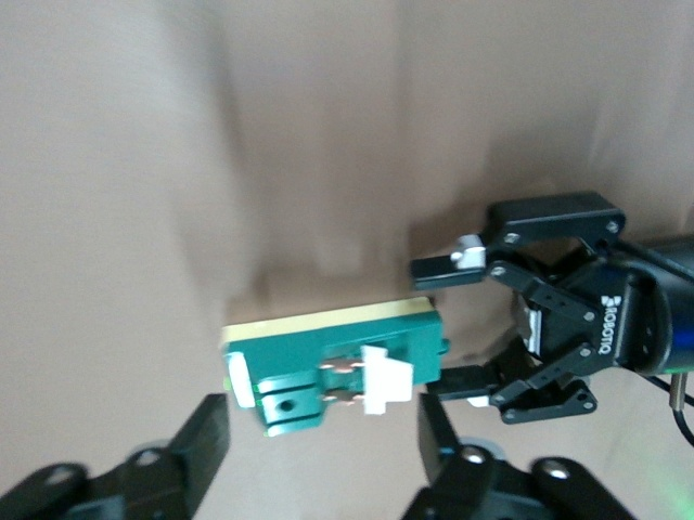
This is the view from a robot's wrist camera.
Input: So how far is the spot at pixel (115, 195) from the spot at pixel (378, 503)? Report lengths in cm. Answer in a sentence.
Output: That's roughly 30.7 cm.
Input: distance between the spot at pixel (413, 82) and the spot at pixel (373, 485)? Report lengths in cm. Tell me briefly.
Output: Approximately 29.7 cm.
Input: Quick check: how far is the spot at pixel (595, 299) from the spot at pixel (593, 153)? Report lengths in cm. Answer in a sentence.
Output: It's about 8.0 cm.
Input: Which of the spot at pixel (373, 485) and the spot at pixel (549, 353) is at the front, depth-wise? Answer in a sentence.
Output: The spot at pixel (549, 353) sits closer.
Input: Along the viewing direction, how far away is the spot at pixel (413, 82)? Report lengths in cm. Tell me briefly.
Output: 19.3 cm.
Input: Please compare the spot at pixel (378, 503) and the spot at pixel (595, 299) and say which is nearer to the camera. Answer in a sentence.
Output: The spot at pixel (595, 299) is nearer the lens.
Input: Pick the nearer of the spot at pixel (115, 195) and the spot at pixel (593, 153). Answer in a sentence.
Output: The spot at pixel (115, 195) is closest.
